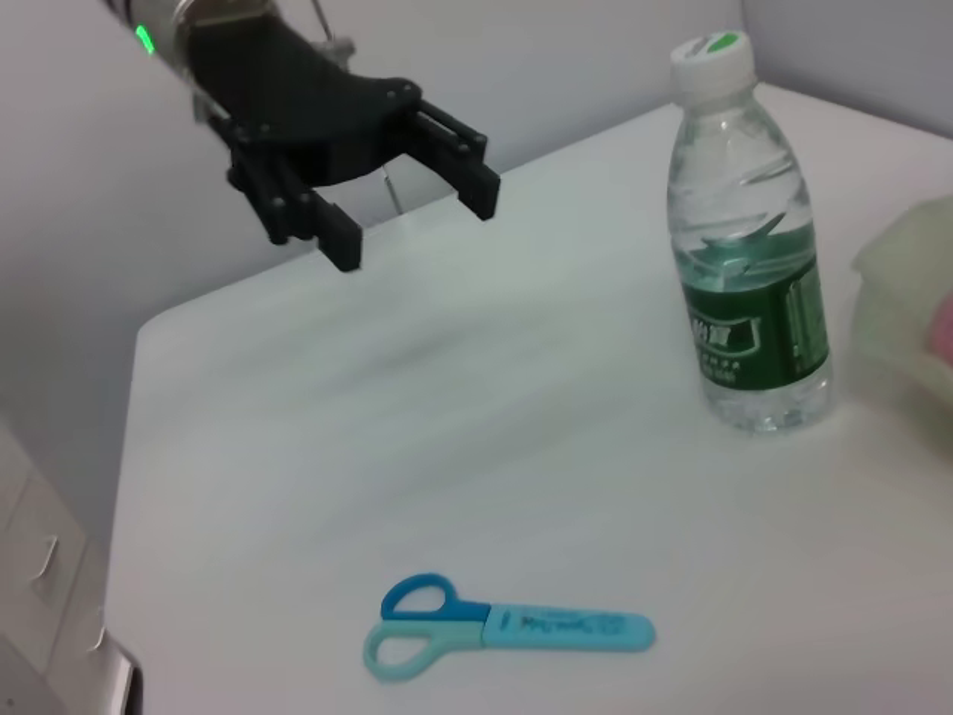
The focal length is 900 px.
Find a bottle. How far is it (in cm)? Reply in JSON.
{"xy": [739, 201], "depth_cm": 36.3}
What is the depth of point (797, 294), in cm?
37.8
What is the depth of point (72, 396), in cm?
81.7
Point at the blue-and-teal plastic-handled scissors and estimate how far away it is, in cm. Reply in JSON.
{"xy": [462, 624], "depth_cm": 37.1}
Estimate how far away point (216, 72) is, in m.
0.373
